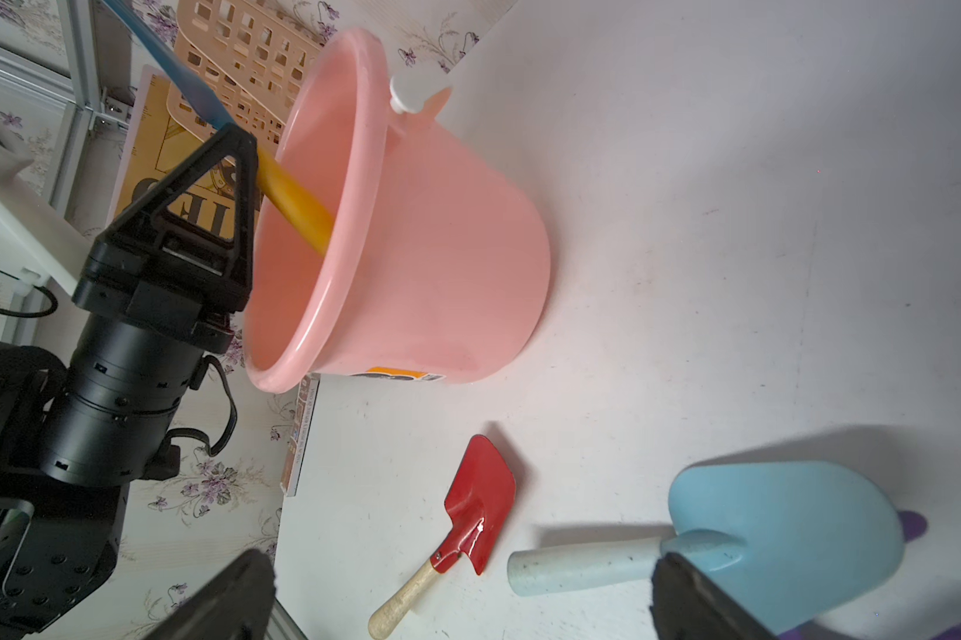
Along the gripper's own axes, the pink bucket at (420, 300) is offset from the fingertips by two centimetres left, one centimetre up and sixteen centimetres forward.
